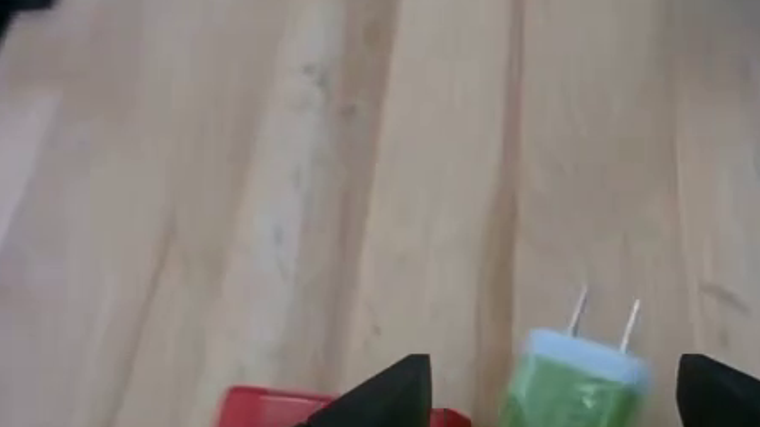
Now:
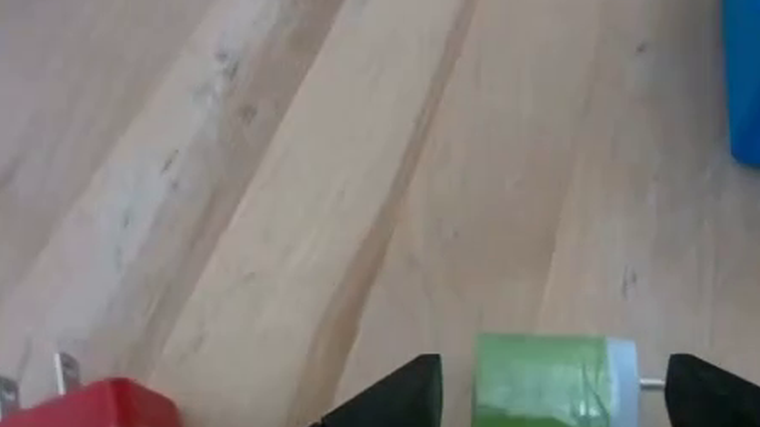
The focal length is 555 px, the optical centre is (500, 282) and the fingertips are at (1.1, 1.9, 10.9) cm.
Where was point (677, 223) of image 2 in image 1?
out of view
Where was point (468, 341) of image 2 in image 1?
[620, 269]
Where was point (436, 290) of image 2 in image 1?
[575, 231]
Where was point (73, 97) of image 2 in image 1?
[198, 144]
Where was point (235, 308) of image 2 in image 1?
[399, 289]
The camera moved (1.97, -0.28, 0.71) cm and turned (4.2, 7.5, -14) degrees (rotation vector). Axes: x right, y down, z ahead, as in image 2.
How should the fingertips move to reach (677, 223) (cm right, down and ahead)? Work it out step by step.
Match in image 1: out of view, so can't triangulate
Depth by eye ≈ 16.4 cm
Right of the camera = (x − centre x) × depth ÷ focal length = (677 − 500) × 16.4 ÷ 555 = 5.2 cm
Down from the camera = (y − centre y) × depth ÷ focal length = (223 − 282) × 16.4 ÷ 555 = -1.7 cm
Offset = (right, down, depth) − fingertips = (5.2, -1.7, 16.4) − (1.1, 1.9, 10.9) = (4.1, -3.6, 5.5) cm
Is that point where the fingertips would close? no
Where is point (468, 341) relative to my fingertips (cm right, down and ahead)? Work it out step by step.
Match in image 1: (620, 269)
Lens distortion: small
Without the rotation = (620, 269) rotated by (-4.2, -7.5, 14) degrees = (541, 329)
Disparity in x = 541 − 468 = 73 px
Pixels from centre = 541 − 500 = 41 px
Depth = (focal length × move right − pixels from centre × move ahead) ÷ disparity = (555 × 1.97 − 41 × 0.71) ÷ 73 = (1093.35 − 29.11) ÷ 73 = 1064.24 ÷ 73 = 14.6 cm
Right of the camera = (x − centre x) × depth ÷ focal length = (468 − 500) × 14.6 ÷ 555 = -0.8 cm
Down from the camera = (y − centre y) × depth ÷ focal length = (341 − 282) × 14.6 ÷ 555 = 1.6 cm
Offset = (right, down, depth) − fingertips = (-0.8, 1.6, 14.6) − (1.1, 1.9, 10.9) = (-1.9, -0.3, 3.7) cm
Is that point where the fingertips would close? no
